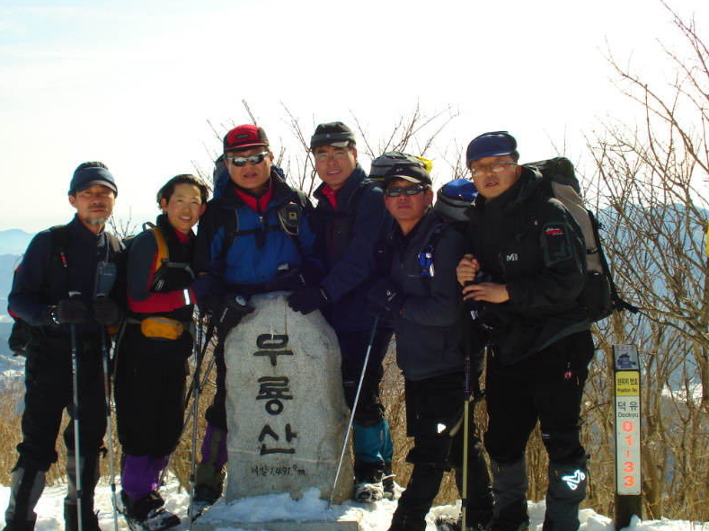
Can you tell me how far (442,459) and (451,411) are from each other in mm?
279

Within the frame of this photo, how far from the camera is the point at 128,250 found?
399 cm

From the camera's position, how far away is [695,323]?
4.70 meters

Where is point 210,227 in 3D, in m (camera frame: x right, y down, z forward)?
(-0.97, -0.25, 4.10)

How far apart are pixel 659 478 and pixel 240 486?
5006 millimetres

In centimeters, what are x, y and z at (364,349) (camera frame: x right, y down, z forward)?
(7, 59, 432)

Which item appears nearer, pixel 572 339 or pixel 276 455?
pixel 572 339

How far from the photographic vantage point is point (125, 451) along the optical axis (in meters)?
3.96

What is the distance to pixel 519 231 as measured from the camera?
338cm

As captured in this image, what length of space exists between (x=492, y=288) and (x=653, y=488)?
461 centimetres

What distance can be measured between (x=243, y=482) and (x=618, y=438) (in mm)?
2443

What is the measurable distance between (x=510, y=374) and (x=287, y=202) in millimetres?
1835

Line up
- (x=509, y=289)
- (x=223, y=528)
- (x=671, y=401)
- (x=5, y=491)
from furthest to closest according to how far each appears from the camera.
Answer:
(x=671, y=401)
(x=5, y=491)
(x=223, y=528)
(x=509, y=289)

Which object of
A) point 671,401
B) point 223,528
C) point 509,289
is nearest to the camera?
point 509,289

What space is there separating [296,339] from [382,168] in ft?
4.13

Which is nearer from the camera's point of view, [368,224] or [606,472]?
[368,224]

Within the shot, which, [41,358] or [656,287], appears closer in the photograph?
[41,358]

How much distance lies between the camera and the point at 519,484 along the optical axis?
3.61 meters

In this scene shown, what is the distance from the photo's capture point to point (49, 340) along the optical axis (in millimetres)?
3565

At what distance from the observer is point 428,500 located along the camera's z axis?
351 cm

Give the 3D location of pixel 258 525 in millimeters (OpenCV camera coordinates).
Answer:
(-621, 1676, 3875)

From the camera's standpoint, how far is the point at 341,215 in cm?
424

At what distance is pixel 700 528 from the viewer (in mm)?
3716
